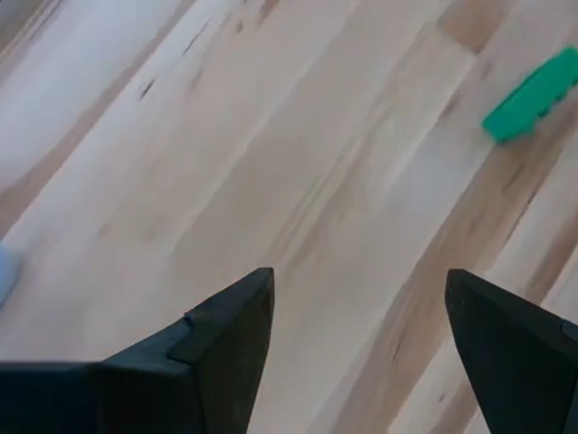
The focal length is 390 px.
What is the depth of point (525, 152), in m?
0.28
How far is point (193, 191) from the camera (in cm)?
25.5
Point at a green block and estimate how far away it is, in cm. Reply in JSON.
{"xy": [532, 93], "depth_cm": 24.7}
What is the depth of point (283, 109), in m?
0.26
